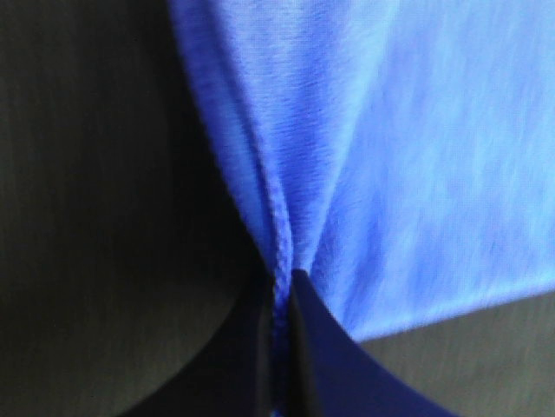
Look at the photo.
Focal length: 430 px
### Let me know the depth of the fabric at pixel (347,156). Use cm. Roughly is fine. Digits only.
13

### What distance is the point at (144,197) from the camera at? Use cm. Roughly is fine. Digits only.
11

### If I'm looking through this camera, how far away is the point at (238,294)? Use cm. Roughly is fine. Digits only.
13

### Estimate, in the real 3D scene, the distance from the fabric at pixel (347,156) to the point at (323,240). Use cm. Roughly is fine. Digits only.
3

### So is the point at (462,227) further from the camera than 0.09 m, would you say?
Yep.

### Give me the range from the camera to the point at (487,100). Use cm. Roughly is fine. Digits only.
15

